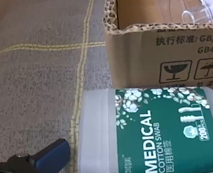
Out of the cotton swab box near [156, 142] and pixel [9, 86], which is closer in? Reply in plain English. The cotton swab box near [156, 142] is closer to the camera.
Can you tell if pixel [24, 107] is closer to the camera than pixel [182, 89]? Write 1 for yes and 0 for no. 0
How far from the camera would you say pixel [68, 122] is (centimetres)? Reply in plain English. Maybe 16.7 cm.
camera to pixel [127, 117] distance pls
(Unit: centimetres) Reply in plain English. The depth is 11.8 cm.
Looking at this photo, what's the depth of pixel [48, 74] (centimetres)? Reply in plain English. Depth: 20.3 cm.
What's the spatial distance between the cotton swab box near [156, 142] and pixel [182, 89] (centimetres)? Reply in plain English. I'd say 3.9 cm.
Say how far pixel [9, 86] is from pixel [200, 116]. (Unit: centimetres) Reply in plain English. I get 17.1 cm.
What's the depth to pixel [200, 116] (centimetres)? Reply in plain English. The camera is 11.2 cm from pixel [200, 116].
